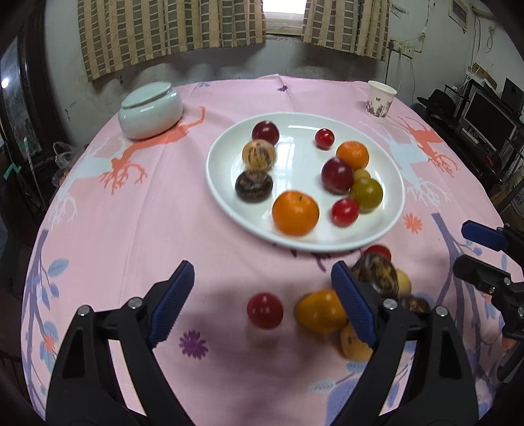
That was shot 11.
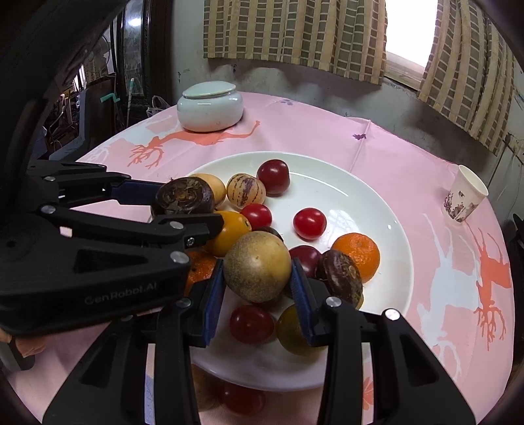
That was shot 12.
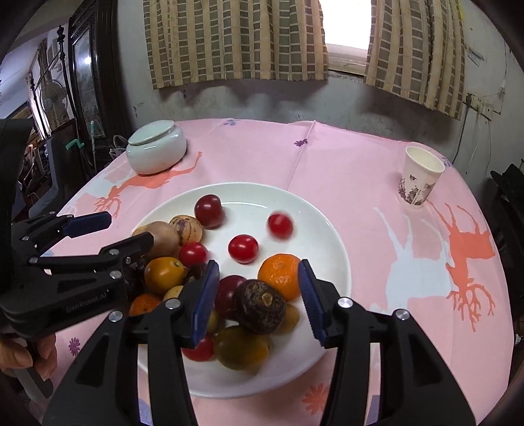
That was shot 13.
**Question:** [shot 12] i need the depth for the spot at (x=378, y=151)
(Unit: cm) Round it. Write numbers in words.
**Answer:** thirty-two centimetres

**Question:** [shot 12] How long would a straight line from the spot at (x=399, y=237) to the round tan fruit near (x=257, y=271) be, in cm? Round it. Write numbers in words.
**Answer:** sixteen centimetres

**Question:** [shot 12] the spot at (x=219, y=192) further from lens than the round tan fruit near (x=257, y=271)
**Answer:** yes

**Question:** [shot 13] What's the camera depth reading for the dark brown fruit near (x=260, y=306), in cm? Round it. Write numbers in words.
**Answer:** thirteen centimetres

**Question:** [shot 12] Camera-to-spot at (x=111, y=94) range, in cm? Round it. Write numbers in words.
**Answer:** one hundred one centimetres

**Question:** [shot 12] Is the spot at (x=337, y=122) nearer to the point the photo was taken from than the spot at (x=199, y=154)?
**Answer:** no

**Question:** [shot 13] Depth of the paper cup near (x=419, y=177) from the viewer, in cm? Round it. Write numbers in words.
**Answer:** twenty-two centimetres

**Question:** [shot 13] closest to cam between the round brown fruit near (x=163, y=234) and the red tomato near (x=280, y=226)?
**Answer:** the round brown fruit

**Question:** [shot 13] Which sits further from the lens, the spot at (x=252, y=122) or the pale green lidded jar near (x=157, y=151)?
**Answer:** the spot at (x=252, y=122)

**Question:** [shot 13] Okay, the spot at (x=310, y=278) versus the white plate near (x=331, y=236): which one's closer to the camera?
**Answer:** the spot at (x=310, y=278)

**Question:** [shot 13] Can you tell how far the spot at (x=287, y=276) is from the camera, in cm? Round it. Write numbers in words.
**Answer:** sixteen centimetres

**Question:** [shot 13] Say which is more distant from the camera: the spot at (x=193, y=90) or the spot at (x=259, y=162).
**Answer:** the spot at (x=193, y=90)

